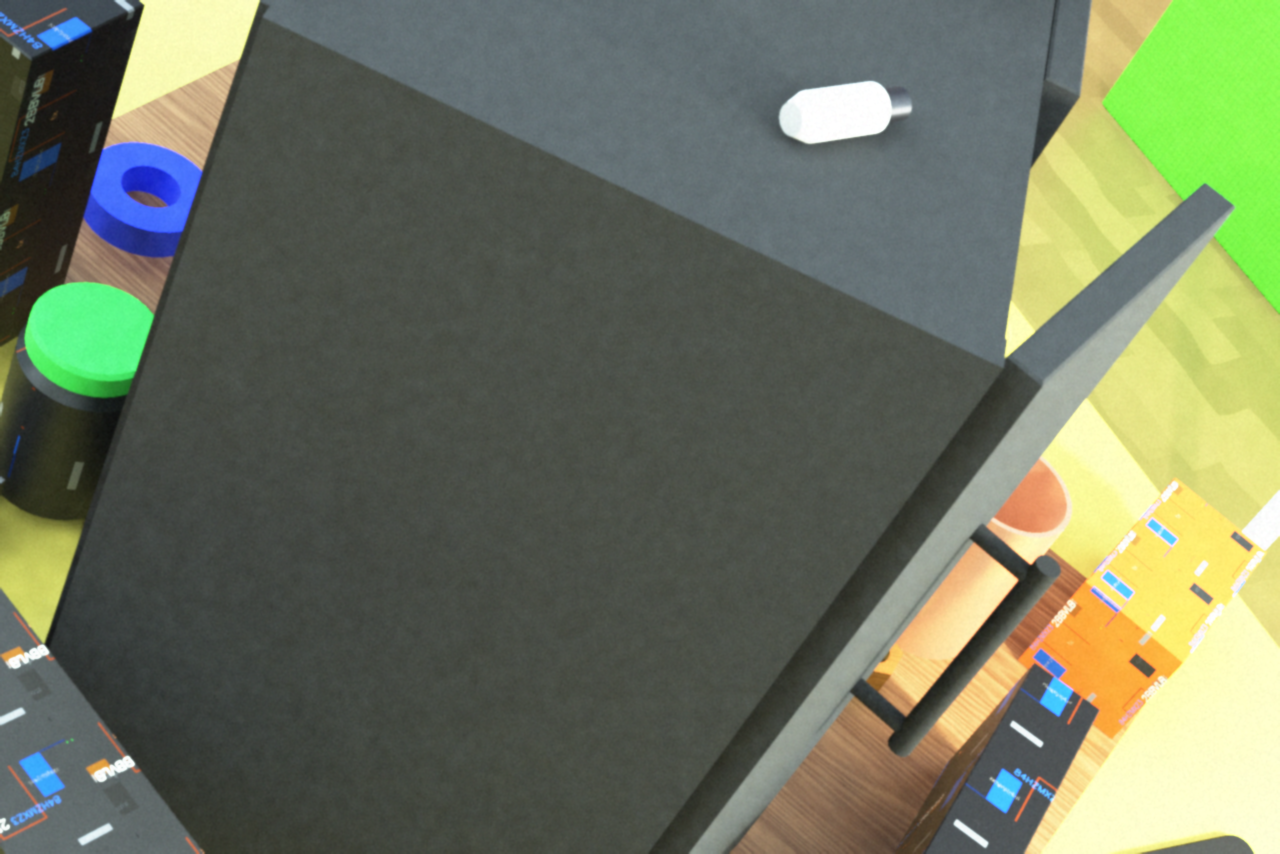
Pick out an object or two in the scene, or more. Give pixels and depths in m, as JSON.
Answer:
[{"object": "plug", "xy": [843, 111], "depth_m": 0.682}, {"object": "box", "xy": [1146, 606], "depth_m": 1.169}]

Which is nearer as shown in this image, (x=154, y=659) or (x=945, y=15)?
(x=945, y=15)

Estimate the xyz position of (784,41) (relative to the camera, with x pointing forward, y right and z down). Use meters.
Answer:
(0.723, 0.047, -0.127)

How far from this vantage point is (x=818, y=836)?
3.534 ft

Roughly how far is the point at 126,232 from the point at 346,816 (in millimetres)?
413

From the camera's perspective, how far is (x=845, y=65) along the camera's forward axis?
727mm

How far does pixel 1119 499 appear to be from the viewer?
4.404ft

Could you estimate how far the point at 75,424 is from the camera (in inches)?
38.30

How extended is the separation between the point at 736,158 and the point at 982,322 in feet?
0.294

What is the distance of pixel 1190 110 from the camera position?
274.7cm

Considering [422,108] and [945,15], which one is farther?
[945,15]

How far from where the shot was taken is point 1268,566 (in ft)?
7.729

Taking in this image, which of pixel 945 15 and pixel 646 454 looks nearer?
pixel 646 454

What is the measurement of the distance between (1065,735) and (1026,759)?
0.031 meters

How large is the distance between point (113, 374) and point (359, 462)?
266 mm

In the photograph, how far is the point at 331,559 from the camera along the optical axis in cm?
76.8

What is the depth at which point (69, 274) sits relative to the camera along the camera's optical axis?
1.132 metres

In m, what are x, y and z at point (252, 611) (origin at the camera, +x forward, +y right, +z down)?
(0.795, -0.140, 0.067)
